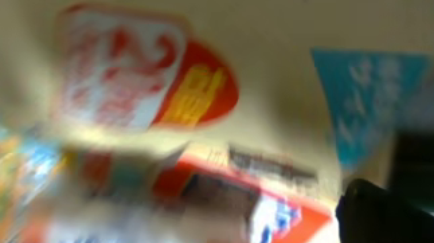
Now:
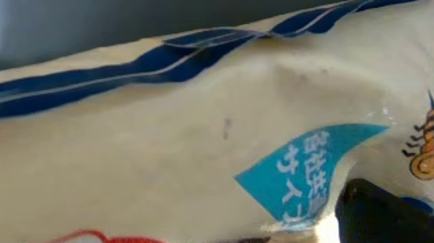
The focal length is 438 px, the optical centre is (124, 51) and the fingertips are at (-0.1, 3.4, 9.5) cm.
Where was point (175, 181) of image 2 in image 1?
[260, 22]
